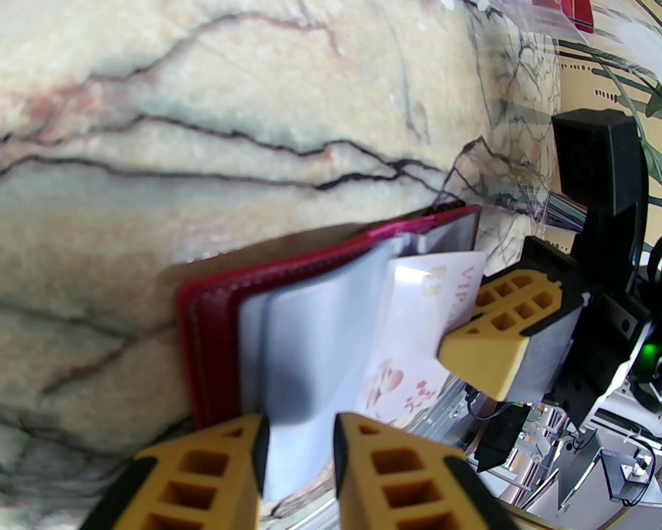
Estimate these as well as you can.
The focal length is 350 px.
Along the camera's viewing axis, point [546, 220] is 488 millimetres out.
The distance separating point [343, 433] and point [303, 512] is roughly 133 millimetres.
The actual distance between point [300, 509] and point [546, 220] is close to 587 millimetres.
From the viewpoint of this photo, point [149, 265] is 61 millimetres away.
